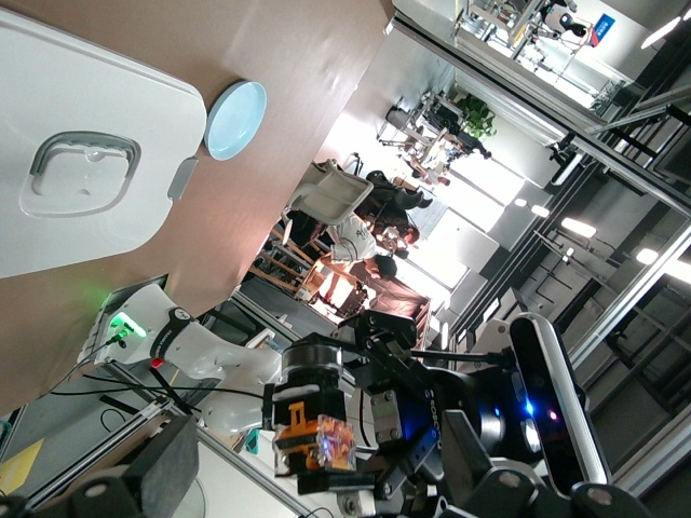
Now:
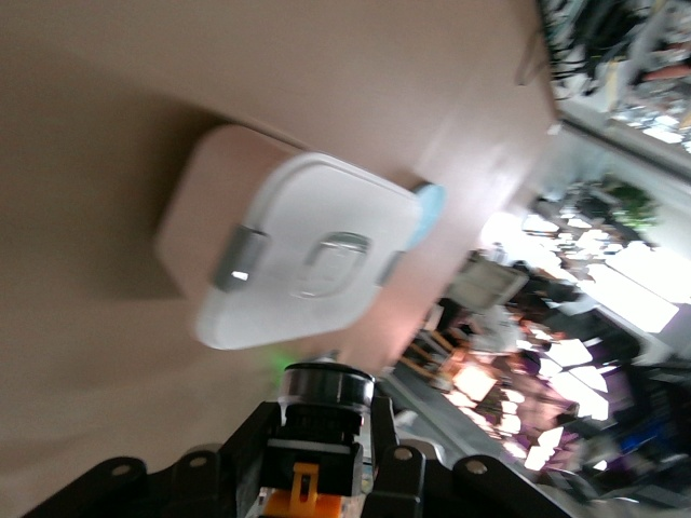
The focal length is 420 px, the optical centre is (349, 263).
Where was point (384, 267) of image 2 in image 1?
[174, 176]
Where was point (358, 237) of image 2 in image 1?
[114, 139]
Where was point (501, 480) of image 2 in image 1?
on the gripper
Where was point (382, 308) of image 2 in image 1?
[216, 224]
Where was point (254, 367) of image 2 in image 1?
[50, 304]
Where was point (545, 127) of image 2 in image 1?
[382, 26]
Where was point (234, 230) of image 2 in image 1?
out of view
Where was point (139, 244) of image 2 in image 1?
out of view
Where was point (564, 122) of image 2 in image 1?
[397, 21]
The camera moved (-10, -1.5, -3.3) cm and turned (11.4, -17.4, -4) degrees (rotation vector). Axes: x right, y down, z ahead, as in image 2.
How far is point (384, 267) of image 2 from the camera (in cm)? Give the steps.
In image 1: (174, 176)
Lens distortion: small
Without the rotation = (174, 176) rotated by (-11.4, 17.4, 4) degrees = (316, 258)
Shift in x = 316 - 384 = -68 px
Pixels from centre = 316 - 349 = -33 px
Depth = (focal length × move right - pixels from centre × move ahead) / shift = (420 × (-10) - (-33) × (-3.3)) / (-68) = (-4200 - 108.9) / (-68) = -4308.9 / (-68) = 63.4 cm
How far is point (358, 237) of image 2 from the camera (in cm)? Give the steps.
In image 1: (114, 139)
Lens distortion: small
Without the rotation = (114, 139) rotated by (-11.4, 17.4, 4) degrees = (272, 225)
Shift in x = 272 - 358 = -86 px
Pixels from centre = 272 - 349 = -77 px
Depth = (focal length × move right - pixels from centre × move ahead) / shift = (420 × (-10) - (-77) × (-3.3)) / (-86) = (-4200 - 254.1) / (-86) = -4454.1 / (-86) = 51.8 cm
